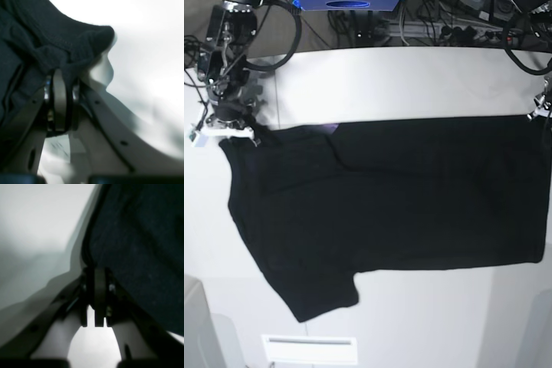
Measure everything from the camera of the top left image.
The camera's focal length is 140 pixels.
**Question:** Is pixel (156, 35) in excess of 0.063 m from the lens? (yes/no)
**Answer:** Yes.

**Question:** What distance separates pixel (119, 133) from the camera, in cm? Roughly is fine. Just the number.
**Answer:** 7

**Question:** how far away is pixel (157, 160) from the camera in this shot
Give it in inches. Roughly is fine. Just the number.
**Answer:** 2

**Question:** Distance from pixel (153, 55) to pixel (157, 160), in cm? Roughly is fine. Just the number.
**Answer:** 11

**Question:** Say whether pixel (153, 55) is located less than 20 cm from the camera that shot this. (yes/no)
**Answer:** Yes.

